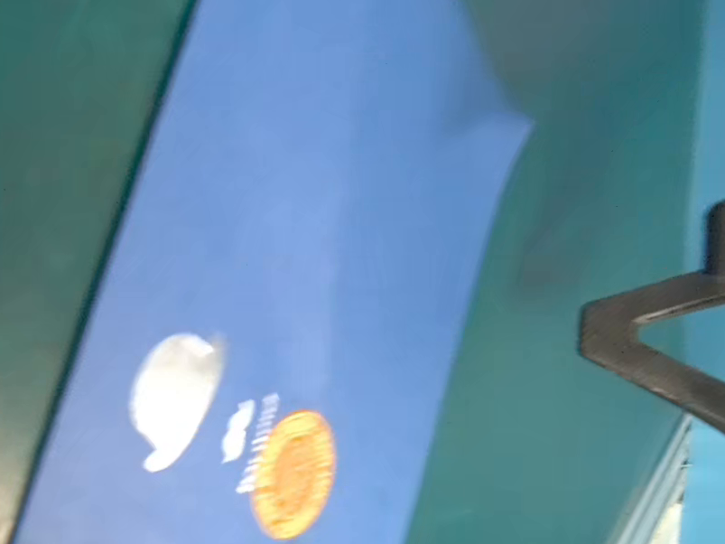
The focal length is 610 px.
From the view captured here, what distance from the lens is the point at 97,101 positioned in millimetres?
83

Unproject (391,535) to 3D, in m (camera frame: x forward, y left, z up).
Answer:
(0.156, -0.008, -0.065)

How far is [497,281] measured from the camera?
200 millimetres

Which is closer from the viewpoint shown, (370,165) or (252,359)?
(252,359)

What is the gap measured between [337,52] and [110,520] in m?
0.091

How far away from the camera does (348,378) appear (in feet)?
0.444

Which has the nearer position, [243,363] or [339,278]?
[243,363]

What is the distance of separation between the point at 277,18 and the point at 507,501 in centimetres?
17.4

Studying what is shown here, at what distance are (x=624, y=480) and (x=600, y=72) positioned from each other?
21.3 centimetres

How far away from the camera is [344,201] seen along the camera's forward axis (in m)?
0.132

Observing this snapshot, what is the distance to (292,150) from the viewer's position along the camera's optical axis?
11.7 cm

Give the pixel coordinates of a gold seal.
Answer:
[294,473]

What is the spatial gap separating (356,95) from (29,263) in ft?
0.256

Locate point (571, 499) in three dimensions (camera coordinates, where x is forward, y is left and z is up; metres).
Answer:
(0.289, -0.093, -0.098)

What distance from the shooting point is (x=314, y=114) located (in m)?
0.122

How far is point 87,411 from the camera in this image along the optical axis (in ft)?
0.262

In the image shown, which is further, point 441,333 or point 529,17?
point 529,17

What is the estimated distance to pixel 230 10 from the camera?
104 millimetres
